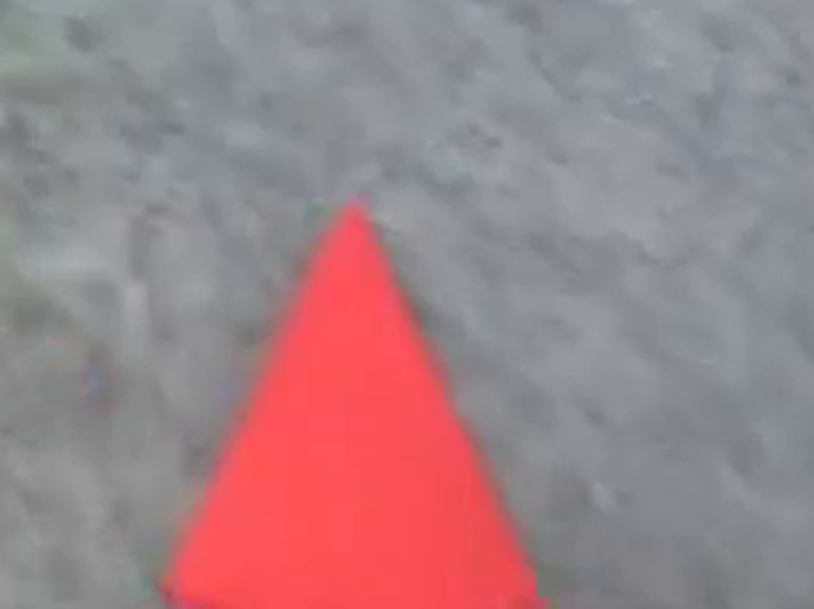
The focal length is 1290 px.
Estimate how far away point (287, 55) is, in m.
0.219
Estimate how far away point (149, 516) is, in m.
0.185
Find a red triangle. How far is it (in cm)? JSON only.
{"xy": [349, 476], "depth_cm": 19.1}
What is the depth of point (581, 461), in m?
0.202
